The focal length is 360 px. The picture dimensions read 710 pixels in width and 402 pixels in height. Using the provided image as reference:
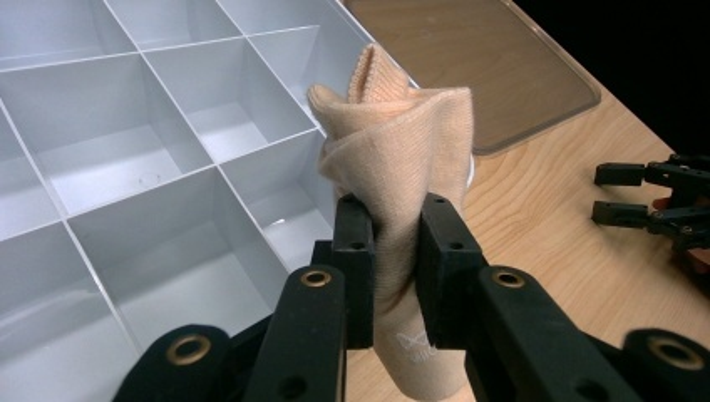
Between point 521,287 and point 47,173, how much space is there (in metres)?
0.235

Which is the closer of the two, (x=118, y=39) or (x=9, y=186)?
(x=9, y=186)

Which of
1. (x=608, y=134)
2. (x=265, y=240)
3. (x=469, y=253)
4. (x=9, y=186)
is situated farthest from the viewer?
(x=608, y=134)

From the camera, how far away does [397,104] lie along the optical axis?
0.286 feet

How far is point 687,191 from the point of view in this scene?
32.9 centimetres

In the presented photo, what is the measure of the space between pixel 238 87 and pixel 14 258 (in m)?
0.162

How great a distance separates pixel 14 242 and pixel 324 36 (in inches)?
8.27

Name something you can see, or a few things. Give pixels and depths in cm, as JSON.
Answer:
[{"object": "rolled beige sock", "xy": [392, 143], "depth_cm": 8.4}]

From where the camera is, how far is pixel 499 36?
0.483 metres

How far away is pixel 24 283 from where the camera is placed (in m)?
0.150

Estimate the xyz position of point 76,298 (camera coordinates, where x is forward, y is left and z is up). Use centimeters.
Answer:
(16.9, 13.1, -4.6)

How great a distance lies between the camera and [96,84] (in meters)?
0.186

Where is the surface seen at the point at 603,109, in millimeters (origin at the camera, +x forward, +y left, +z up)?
(478, -329, 122)

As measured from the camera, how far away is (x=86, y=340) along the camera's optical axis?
0.163 m

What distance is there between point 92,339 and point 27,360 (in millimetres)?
23

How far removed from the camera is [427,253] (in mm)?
85

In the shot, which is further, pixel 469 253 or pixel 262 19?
pixel 262 19

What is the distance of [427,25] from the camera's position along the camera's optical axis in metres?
0.427
